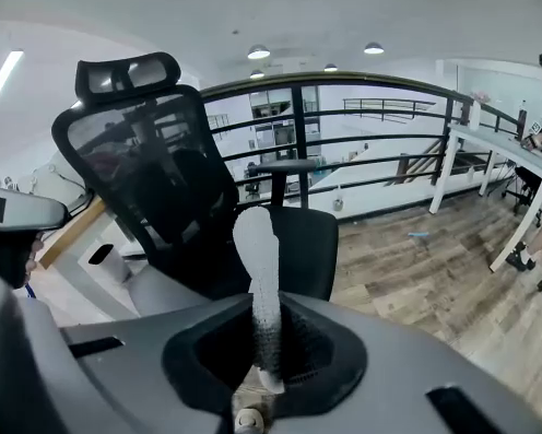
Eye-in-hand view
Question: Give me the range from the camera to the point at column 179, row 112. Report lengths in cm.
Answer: 48.4 centimeters

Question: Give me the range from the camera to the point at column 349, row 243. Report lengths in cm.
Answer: 105.2 centimeters

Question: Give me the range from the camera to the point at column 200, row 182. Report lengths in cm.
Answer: 56.0 centimeters

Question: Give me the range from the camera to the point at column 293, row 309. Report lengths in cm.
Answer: 7.9 centimeters

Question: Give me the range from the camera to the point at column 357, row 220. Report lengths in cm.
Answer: 120.1 centimeters

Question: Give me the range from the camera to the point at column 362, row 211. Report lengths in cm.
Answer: 118.2 centimeters

